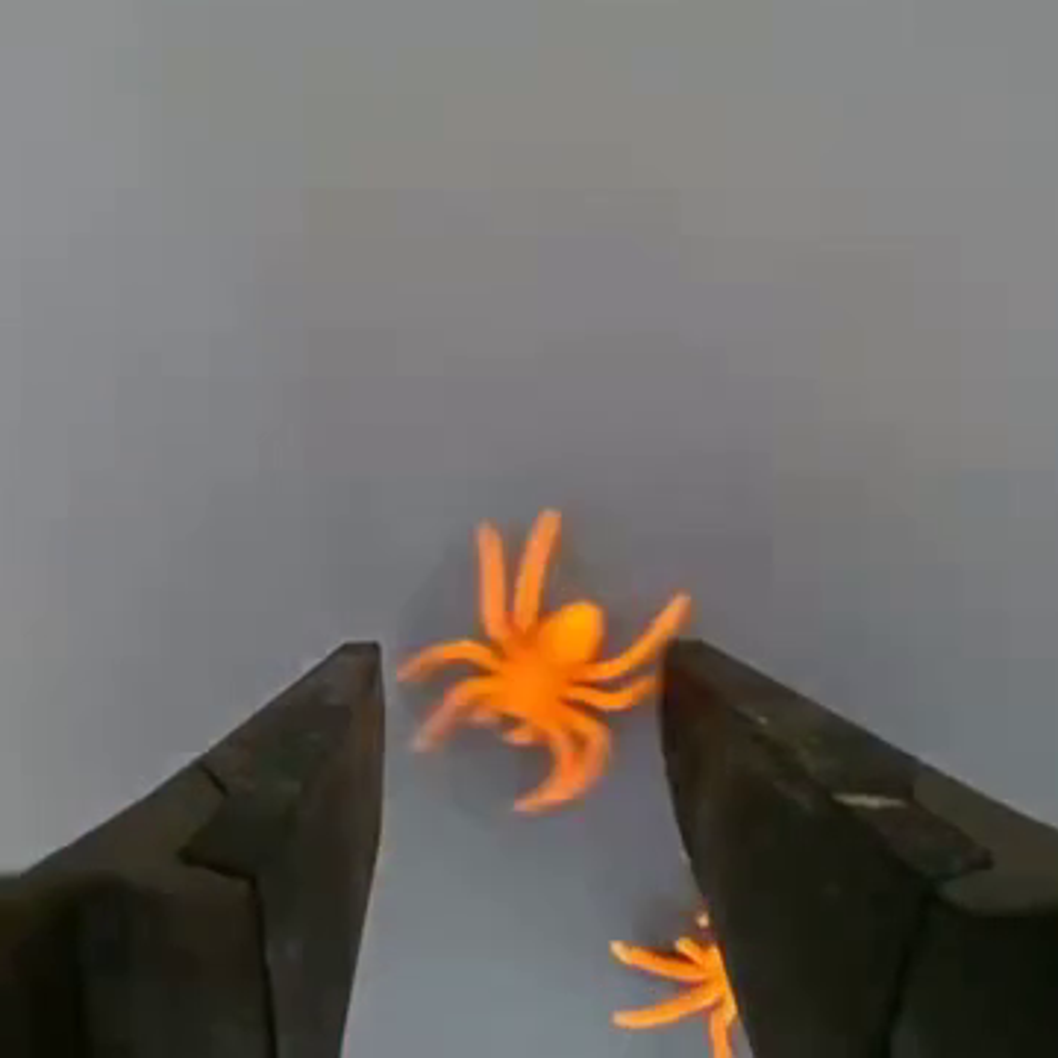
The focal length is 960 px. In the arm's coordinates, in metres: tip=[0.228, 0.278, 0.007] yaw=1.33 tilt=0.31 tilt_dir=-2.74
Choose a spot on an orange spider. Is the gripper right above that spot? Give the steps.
Orange spider: pixel (539, 656)
Going straight down, the gripper lands at: (540, 668)
Offset right in the image: about 0.000 m
Offset up in the image: about 0.002 m
Image right, in the arm's axes = (cos(yaw), sin(yaw)) = (cos(1.33), sin(1.33)) = (0.238, 0.971)
Image up, in the arm's axes = (-sin(yaw), cos(yaw)) = (-0.971, 0.238)
Move = offset right * image right + offset up * image up = 0.000 * (0.238, 0.971) + 0.002 * (-0.971, 0.238) = (-0.002, 0.000) m
Target = tip + move = (0.228, 0.278) + (-0.002, 0.000) = (0.226, 0.278) m
Length of the move = sqrt((-0.002)^2 + 0.000^2) = 0.002 m
Lined up (within 0.02 m)? 0.002 < 0.02, so yes
